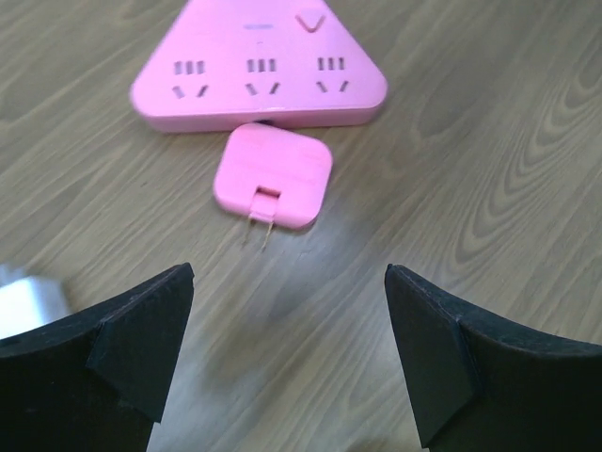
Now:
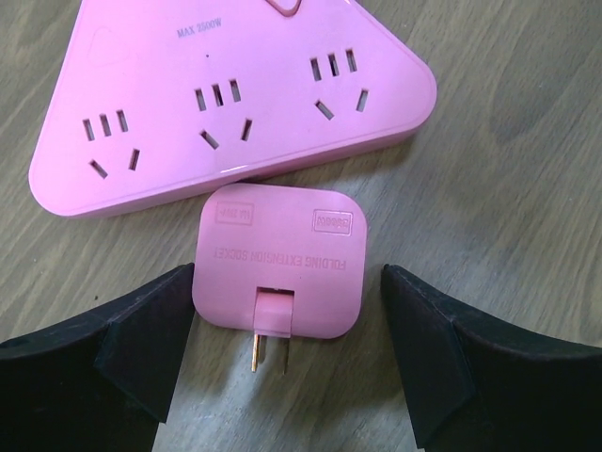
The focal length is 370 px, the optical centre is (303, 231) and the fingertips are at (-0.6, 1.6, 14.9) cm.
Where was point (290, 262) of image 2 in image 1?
[281, 175]
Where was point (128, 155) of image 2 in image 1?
[199, 88]
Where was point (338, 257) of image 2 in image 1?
[311, 177]
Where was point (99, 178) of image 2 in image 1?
[176, 98]
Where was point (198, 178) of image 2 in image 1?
[240, 109]
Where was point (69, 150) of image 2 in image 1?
[162, 77]
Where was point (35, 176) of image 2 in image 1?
[136, 88]
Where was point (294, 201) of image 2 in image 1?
[291, 140]
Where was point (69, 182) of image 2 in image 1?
[157, 95]
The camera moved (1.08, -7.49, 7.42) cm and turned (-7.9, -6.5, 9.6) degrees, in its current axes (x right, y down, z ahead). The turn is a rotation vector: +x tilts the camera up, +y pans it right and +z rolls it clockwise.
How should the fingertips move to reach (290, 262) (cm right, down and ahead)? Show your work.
Same point in image 1: (281, 175)
Lens distortion: small
With the camera's turn undone = (281, 175) rotated by (7.9, 6.5, -9.6) degrees = (309, 123)
Parallax in y = 123 - 262 = -139 px
Pixels from centre = 123 - 231 = -108 px
Depth = (focal length * move down - pixels from centre * move ahead) / parallax = (370 * (-7.49) - (-108) * 7.42) / (-139) = (-2771.3 - (-801.36)) / (-139) = -1969.94 / (-139) = 14.2 cm
Right of the camera = (x - centre x) * depth / focal length = (290 - 303) * 14.2 / 370 = -0.5 cm
Down from the camera = (y - centre y) * depth / focal length = (262 - 231) * 14.2 / 370 = 1.2 cm
From the fingertips = (right, down, depth) - fingertips = (-0.5, 1.2, 14.2) - (-0.6, 1.6, 14.9) = (0.1, -0.4, -0.7) cm
Between the fingers? yes
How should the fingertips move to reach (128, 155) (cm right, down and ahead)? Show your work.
Same point in image 1: (199, 88)
Lens distortion: small
With the camera's turn undone = (199, 88) rotated by (7.9, 6.5, -9.6) degrees = (211, 48)
Parallax in y = 48 - 155 = -107 px
Pixels from centre = 48 - 231 = -183 px
Depth = (focal length * move down - pixels from centre * move ahead) / parallax = (370 * (-7.49) - (-183) * 7.42) / (-107) = (-2771.3 - (-1357.86)) / (-107) = -1413.44 / (-107) = 13.2 cm
Right of the camera = (x - centre x) * depth / focal length = (128 - 303) * 13.2 / 370 = -6.2 cm
Down from the camera = (y - centre y) * depth / focal length = (155 - 231) * 13.2 / 370 = -2.7 cm
From the fingertips = (right, down, depth) - fingertips = (-6.2, -2.7, 13.2) - (-0.6, 1.6, 14.9) = (-5.6, -4.3, -1.7) cm
Between the fingers? no
